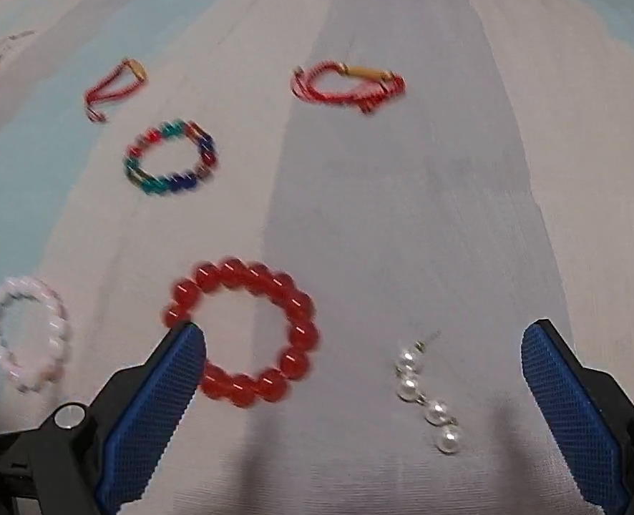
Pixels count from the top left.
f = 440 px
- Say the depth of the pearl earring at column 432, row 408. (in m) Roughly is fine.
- 0.17 m
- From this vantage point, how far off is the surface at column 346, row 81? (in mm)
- 294 mm
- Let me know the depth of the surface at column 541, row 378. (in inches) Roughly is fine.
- 4 in
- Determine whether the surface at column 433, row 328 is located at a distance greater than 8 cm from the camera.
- yes
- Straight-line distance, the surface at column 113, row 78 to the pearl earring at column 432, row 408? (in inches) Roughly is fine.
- 15 in
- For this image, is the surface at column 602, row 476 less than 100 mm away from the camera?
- yes
